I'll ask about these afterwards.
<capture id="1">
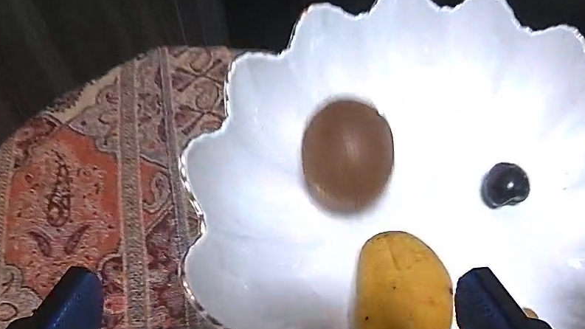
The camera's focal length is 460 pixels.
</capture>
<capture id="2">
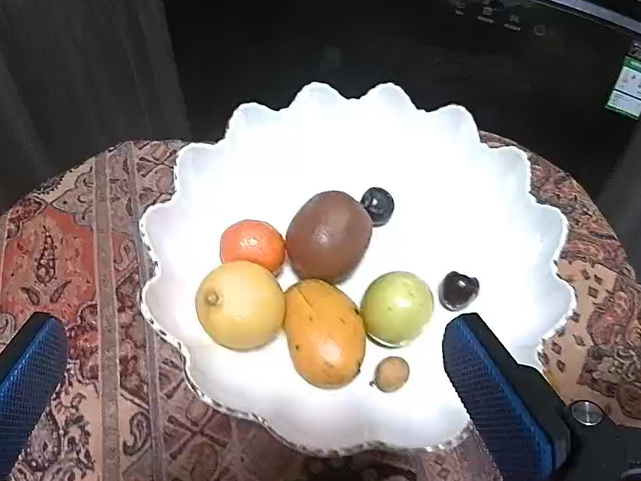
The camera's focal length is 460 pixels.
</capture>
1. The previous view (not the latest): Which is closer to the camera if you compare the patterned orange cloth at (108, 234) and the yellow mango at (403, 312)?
The yellow mango.
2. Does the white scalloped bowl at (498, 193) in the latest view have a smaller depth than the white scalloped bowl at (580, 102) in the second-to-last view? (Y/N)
N.
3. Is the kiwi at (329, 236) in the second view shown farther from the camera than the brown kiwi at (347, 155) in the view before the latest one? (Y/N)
Y.
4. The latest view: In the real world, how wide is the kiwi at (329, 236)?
About 5.5cm.
